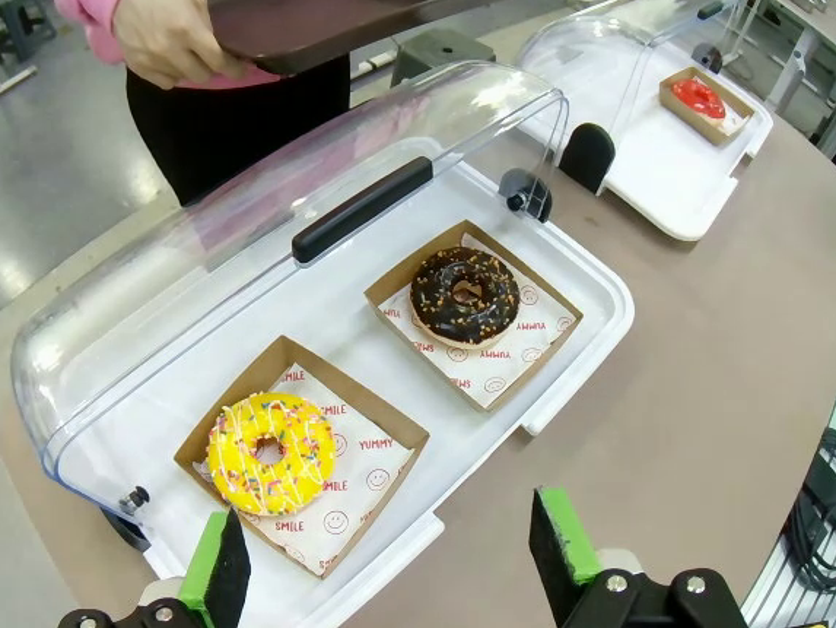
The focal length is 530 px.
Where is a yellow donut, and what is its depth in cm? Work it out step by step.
Pixel: (254, 487)
Endpoints: (207, 454), (334, 454)
Apparent span = 334 − 207 = 127 px
Real span ≈ 9.2 cm
Depth = focal length × real span / apparent span = 530 × 9.2 / 127 = 38.4 cm
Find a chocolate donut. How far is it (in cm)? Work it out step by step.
Pixel: (463, 291)
Endpoints: (420, 266), (509, 325)
Apparent span = √((509 − 420)² + (325 − 266)²) = 107 px
Real span ≈ 9.1 cm
Depth = focal length × real span / apparent span = 530 × 9.1 / 107 = 45.1 cm
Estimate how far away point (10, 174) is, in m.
1.85
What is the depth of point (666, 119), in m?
0.62
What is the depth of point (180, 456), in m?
0.37
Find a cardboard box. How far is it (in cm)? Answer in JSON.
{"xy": [283, 352], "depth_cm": 41.2}
